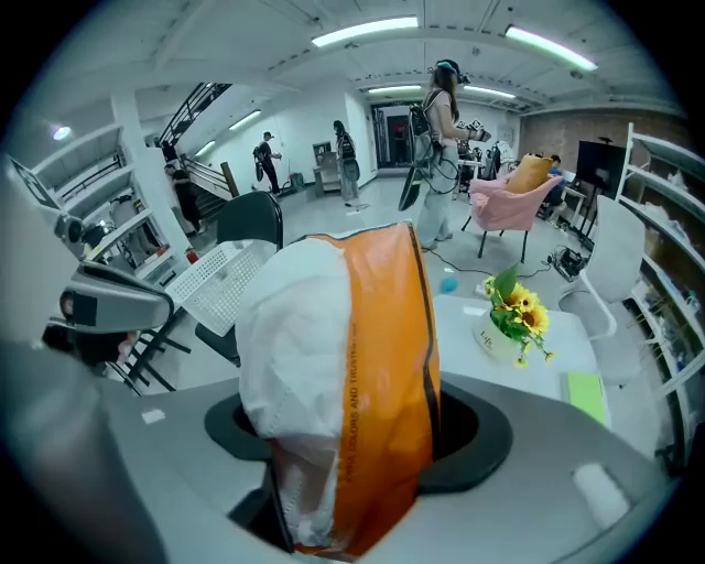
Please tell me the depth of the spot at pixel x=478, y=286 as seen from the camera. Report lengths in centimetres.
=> 102.4
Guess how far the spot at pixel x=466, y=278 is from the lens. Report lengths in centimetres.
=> 115.0
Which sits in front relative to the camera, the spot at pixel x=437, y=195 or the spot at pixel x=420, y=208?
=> spot at pixel x=437, y=195
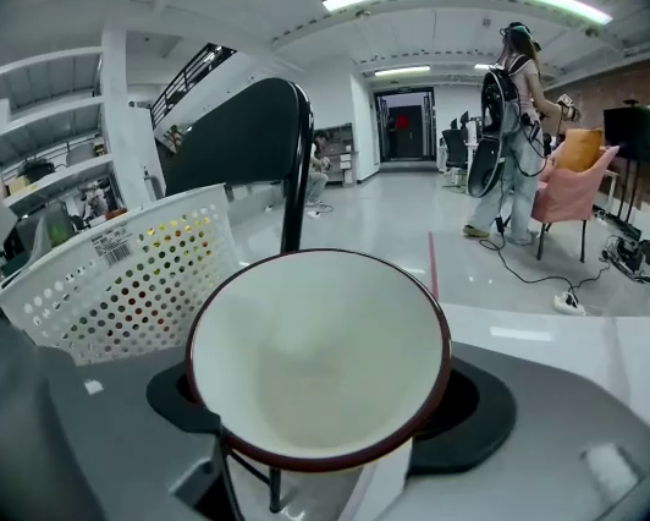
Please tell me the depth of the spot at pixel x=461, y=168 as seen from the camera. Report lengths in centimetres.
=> 228.0
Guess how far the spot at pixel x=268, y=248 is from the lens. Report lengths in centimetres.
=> 156.0
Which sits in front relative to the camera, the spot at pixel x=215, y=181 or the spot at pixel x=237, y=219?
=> spot at pixel x=215, y=181
